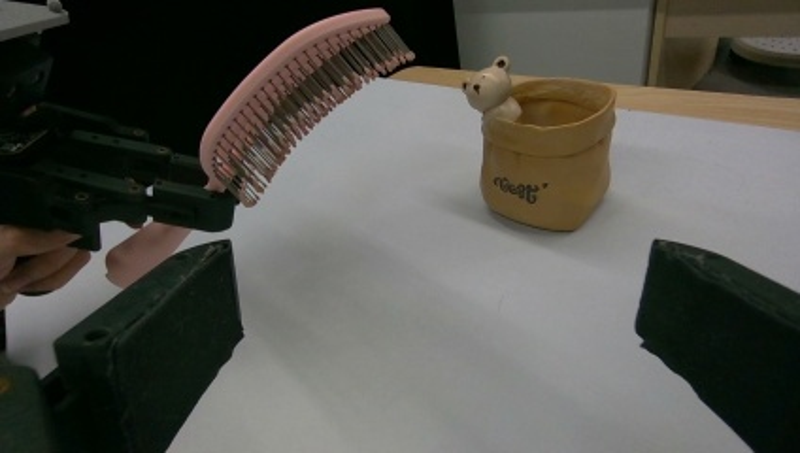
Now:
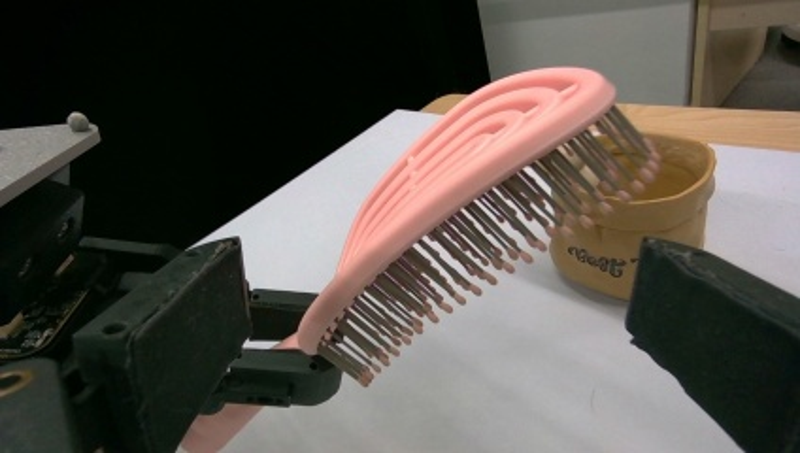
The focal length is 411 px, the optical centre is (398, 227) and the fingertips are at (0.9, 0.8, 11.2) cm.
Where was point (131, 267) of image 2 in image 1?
[80, 127]
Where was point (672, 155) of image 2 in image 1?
[586, 99]
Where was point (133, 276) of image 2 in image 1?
[81, 133]
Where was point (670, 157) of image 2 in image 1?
[584, 101]
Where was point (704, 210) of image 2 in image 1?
[606, 142]
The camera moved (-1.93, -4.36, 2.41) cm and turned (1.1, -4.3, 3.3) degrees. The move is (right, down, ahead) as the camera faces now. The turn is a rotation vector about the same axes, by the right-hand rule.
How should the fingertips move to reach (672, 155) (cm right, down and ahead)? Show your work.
Match in image 1: (586, 99)
Lens distortion: small
Corrected for the turn = (586, 99) rotated by (-1.1, 4.3, -3.3) degrees = (616, 91)
Parallax in y = 91 - 155 = -64 px
Pixels from centre = 91 - 227 = -136 px
Depth = (focal length * move down - pixels from centre * move ahead) / parallax = (411 * (-4.36) - (-136) * 2.41) / (-64) = (-1791.96 - (-327.76)) / (-64) = -1464.2 / (-64) = 22.9 cm
Right of the camera ~ 15.5 cm
Down from the camera ~ -4.0 cm
From the fingertips = (right, down, depth) - fingertips = (15.5, -4.0, 22.9) - (0.9, 0.8, 11.2) = (14.6, -4.8, 11.7) cm
Is that point where the fingertips would close? no
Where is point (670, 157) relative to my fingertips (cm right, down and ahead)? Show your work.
Match in image 1: (584, 101)
Lens distortion: small
Corrected for the turn = (584, 101) rotated by (-1.1, 4.3, -3.3) degrees = (614, 93)
Parallax in y = 93 - 157 = -64 px
Pixels from centre = 93 - 227 = -134 px
Depth = (focal length * move down - pixels from centre * move ahead) / parallax = (411 * (-4.36) - (-134) * 2.41) / (-64) = (-1791.96 - (-322.94)) / (-64) = -1469.02 / (-64) = 23.0 cm
Right of the camera ~ 15.4 cm
Down from the camera ~ -4.0 cm
From the fingertips = (right, down, depth) - fingertips = (15.4, -4.0, 23.0) - (0.9, 0.8, 11.2) = (14.5, -4.8, 11.8) cm
Is that point where the fingertips would close? no
